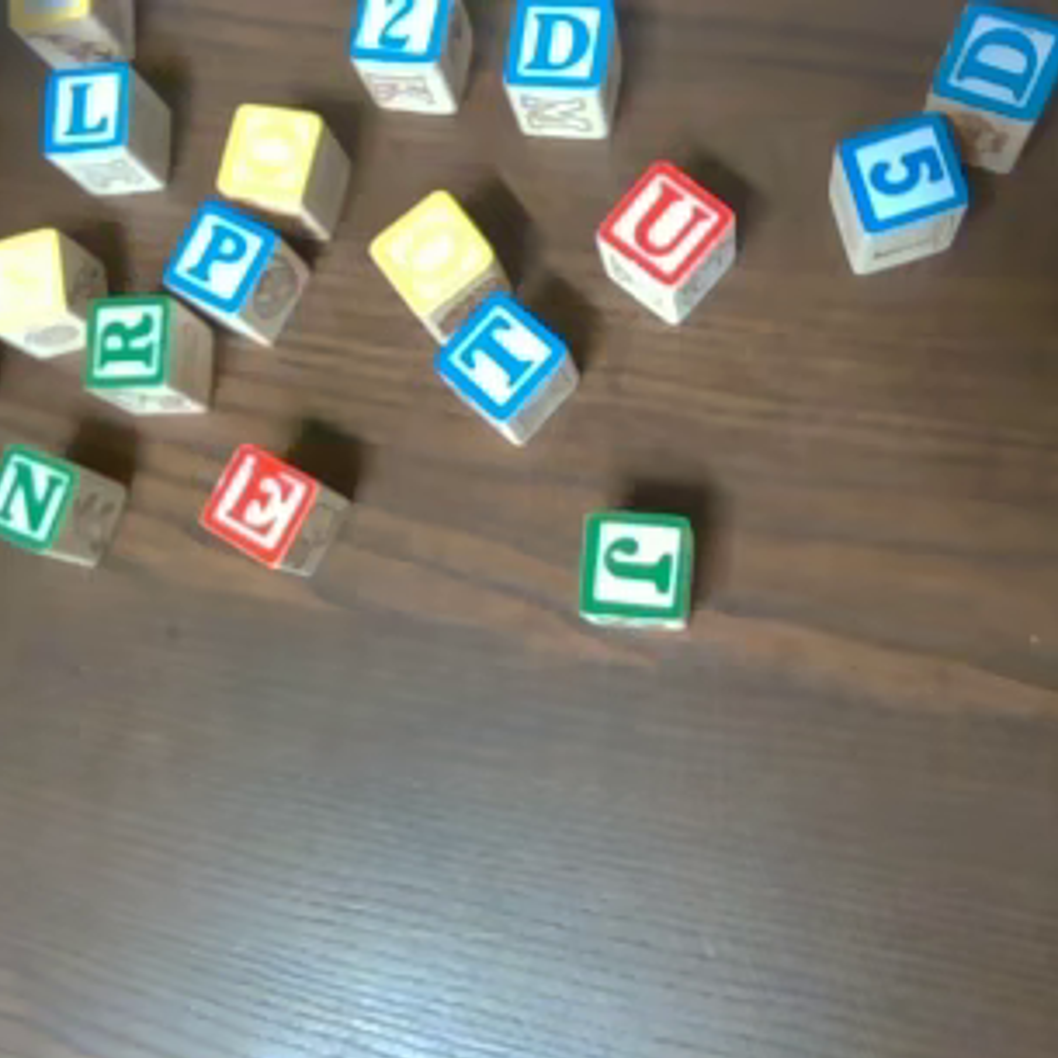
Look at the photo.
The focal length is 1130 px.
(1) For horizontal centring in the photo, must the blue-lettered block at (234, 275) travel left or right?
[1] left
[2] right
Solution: 2
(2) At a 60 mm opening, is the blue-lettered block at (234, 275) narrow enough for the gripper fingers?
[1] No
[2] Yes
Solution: 2
